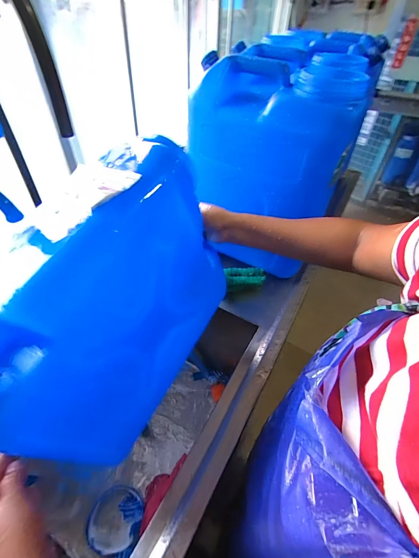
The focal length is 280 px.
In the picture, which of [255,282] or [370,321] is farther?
[255,282]

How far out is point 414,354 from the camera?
20.9cm

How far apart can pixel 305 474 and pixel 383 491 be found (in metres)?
0.07

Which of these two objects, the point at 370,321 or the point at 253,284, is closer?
the point at 370,321

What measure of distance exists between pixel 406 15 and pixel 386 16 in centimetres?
19.0

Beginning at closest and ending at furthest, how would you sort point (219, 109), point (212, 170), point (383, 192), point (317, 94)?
point (317, 94)
point (219, 109)
point (212, 170)
point (383, 192)

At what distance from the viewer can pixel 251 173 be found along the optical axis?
1.857 ft

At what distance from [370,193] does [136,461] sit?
2.66m

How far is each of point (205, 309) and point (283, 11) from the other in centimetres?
197.5

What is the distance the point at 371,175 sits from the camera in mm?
2356

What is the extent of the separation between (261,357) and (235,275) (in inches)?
7.87

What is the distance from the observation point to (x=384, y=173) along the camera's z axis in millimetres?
2331

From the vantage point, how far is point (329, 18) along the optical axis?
4.845 feet

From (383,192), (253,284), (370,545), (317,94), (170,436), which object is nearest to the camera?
(370,545)

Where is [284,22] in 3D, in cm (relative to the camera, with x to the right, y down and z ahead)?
(45.0, -154.1, 170.3)

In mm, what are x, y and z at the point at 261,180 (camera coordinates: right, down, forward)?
(102, -194, 560)

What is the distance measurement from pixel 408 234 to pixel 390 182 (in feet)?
8.35

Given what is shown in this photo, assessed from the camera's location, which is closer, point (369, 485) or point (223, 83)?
point (369, 485)

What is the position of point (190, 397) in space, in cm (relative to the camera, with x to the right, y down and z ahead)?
(-5.6, 35.3, 84.6)

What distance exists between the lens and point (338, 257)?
46.9cm

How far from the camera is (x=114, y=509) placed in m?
0.66

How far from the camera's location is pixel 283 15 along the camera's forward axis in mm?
1660

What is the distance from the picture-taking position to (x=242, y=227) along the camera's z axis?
19.39 inches
